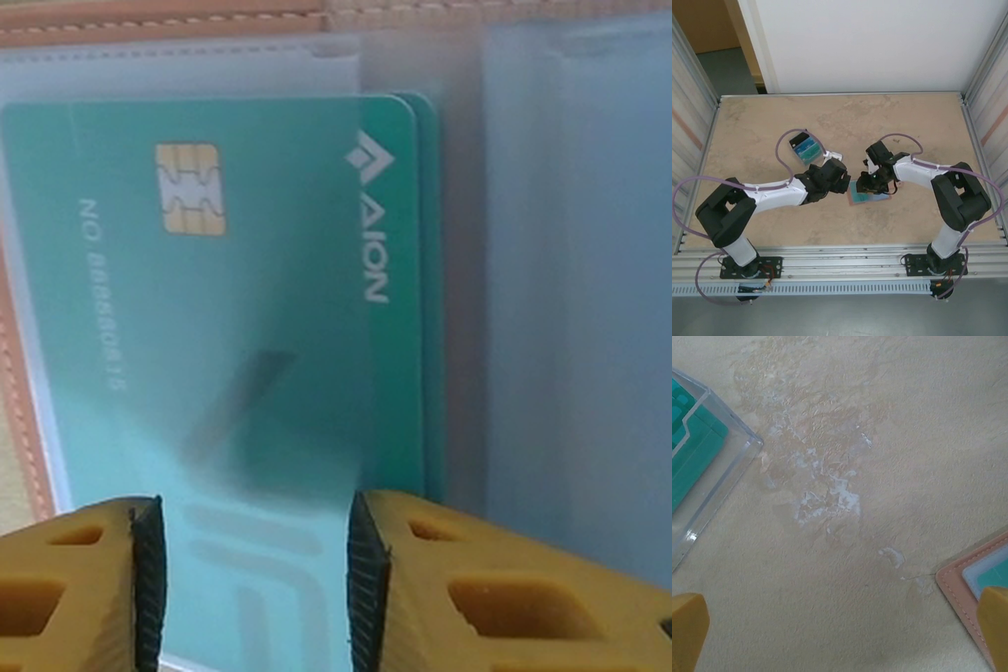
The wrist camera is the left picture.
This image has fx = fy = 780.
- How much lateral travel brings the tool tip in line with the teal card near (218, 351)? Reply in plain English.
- 0.2 in left, roughly.
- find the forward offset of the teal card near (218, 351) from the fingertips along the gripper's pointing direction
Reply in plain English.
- 0.5 in from the fingertips.
